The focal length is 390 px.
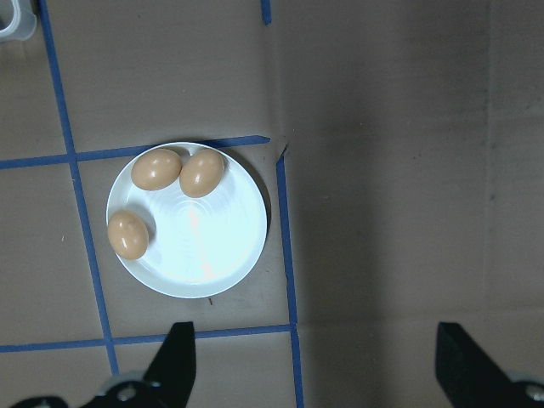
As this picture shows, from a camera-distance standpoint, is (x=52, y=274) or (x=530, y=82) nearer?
(x=530, y=82)

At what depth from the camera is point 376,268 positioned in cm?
47.0

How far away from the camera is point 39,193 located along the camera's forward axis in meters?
0.458

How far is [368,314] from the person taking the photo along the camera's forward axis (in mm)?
483

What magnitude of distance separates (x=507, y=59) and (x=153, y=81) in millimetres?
379

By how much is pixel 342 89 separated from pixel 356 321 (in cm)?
27.7

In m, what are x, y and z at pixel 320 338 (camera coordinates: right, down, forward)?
(0.057, 0.168, 0.491)

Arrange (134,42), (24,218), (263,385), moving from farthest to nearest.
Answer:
(263,385) > (24,218) > (134,42)

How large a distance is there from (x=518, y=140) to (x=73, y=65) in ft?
1.625

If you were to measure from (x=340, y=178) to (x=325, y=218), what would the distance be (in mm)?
49

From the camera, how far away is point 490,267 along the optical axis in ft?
1.530

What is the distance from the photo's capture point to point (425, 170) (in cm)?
44.3

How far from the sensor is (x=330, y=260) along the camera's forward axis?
1.538ft

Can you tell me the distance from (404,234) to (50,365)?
47.7 centimetres

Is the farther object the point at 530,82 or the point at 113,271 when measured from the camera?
the point at 113,271

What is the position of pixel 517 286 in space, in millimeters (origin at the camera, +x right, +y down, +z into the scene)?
(290, 99, 471)

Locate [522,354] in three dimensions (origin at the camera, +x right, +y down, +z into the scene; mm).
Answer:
(309, 187, 490)

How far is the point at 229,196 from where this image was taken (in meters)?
0.448

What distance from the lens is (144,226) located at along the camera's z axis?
443 millimetres

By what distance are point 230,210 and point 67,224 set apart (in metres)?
0.196

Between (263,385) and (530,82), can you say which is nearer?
(530,82)

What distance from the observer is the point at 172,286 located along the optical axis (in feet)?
1.544

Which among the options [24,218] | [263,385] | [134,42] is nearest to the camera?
[134,42]
